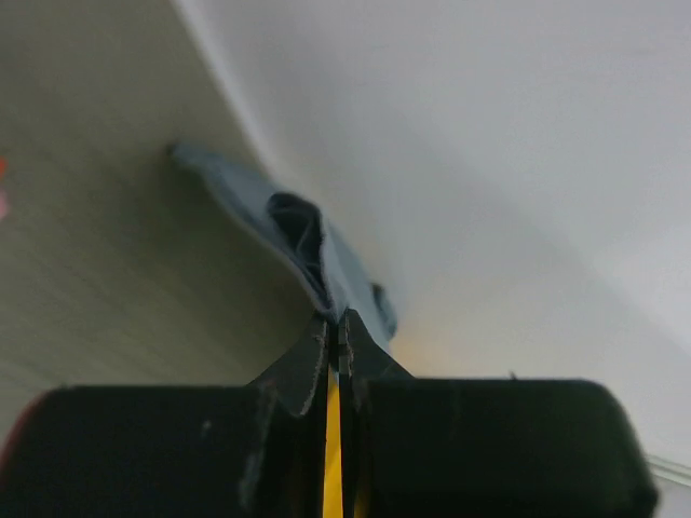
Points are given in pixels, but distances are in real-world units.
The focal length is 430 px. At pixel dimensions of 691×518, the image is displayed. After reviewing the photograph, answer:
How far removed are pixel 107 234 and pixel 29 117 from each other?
111mm

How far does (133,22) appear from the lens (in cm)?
37.8

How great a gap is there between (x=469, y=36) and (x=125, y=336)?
410 mm

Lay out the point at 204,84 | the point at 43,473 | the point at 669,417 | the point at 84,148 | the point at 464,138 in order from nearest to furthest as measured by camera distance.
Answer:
1. the point at 43,473
2. the point at 84,148
3. the point at 464,138
4. the point at 204,84
5. the point at 669,417

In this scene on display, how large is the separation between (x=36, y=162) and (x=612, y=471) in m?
0.402

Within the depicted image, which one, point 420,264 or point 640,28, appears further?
point 420,264

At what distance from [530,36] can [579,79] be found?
5.1 cm

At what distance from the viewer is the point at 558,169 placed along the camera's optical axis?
0.390 m

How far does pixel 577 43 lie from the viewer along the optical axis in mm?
301

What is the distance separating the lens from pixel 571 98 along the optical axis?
334 mm

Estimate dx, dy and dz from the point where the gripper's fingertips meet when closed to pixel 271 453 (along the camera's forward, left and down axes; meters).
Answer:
(-0.111, 0.003, -0.001)

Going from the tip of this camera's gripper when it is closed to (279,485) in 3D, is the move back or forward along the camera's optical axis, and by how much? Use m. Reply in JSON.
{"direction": "back", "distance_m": 0.106}

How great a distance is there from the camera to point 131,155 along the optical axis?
39.5 cm

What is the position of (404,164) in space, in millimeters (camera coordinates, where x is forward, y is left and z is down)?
(457, -62, -104)

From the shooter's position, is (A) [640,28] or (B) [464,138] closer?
(A) [640,28]

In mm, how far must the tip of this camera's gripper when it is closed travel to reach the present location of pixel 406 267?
476

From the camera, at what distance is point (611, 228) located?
16.54 inches

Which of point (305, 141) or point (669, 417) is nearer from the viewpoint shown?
point (305, 141)

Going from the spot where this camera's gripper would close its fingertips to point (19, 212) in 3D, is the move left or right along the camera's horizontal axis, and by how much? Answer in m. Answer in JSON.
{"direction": "left", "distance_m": 0.245}

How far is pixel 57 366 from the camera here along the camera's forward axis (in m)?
0.360

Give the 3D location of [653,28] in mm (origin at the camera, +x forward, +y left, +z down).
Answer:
(277, -203, -154)

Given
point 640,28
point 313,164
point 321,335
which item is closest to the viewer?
point 321,335

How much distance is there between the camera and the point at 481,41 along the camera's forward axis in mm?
325

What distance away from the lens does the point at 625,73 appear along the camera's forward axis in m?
0.305

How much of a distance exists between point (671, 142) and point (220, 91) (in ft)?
1.417

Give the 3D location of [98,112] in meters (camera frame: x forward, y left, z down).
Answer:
(0.362, 0.214, -0.128)

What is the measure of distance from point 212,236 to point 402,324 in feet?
1.321
